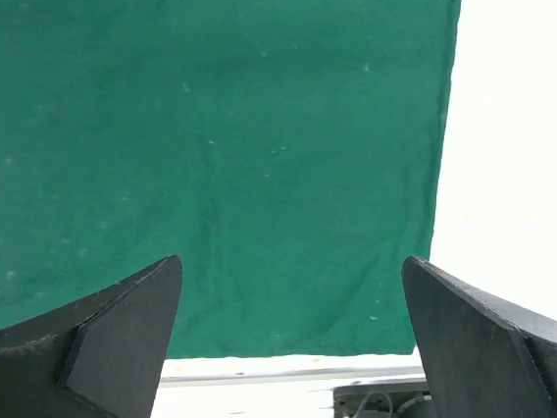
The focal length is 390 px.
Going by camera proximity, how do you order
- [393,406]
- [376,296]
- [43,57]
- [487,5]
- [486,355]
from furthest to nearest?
[393,406]
[376,296]
[43,57]
[487,5]
[486,355]

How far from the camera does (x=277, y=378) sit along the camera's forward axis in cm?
41.4

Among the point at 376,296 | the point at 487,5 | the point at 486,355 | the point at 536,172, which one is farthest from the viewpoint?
the point at 376,296

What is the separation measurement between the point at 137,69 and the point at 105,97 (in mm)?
33

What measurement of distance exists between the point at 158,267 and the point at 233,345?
285 millimetres

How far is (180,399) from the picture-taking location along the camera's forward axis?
0.432m

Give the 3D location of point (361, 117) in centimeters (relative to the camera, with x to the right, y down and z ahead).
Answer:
(6.2, -6.8, 28.6)

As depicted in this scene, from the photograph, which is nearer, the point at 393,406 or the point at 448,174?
the point at 448,174

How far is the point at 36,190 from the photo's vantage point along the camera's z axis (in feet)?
1.056

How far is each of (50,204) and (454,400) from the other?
13.12 inches

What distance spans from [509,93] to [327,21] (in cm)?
14.4

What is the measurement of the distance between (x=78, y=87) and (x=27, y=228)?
137 mm

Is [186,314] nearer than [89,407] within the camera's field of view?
No

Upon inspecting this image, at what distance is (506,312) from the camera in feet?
0.283

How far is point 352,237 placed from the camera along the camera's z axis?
33.1 cm

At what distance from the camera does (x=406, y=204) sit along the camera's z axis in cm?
31.5

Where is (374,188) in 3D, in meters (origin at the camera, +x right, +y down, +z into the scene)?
(0.078, -0.016, 0.310)

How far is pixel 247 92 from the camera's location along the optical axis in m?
0.282

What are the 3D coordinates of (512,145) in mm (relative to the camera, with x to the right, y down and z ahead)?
(183, -50, 293)

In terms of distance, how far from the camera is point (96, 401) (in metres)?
0.087

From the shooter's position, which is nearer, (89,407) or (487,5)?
(89,407)

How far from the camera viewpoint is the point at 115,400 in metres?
0.096

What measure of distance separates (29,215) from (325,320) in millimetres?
278
